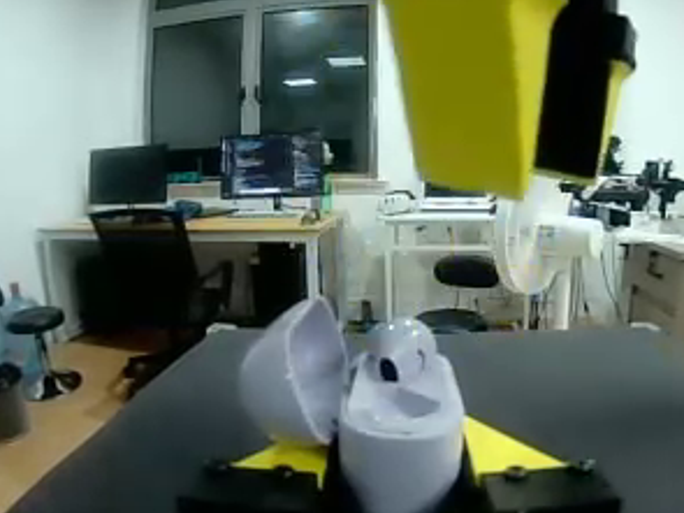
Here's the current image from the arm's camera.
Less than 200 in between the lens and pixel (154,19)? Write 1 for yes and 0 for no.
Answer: 1
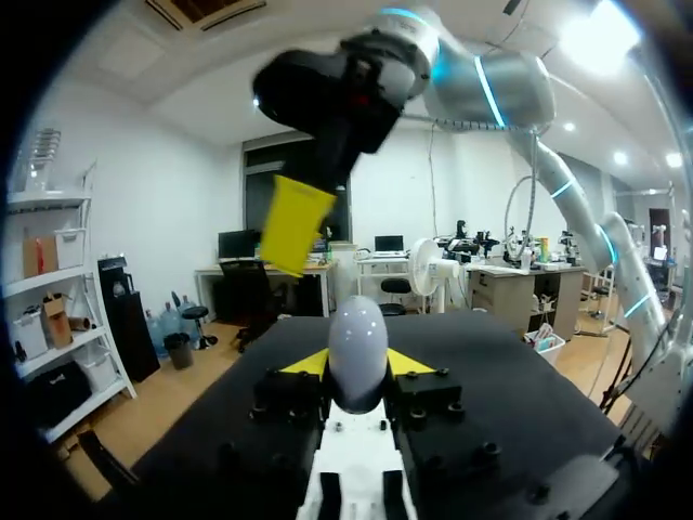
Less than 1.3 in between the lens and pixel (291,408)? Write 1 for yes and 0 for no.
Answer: 0
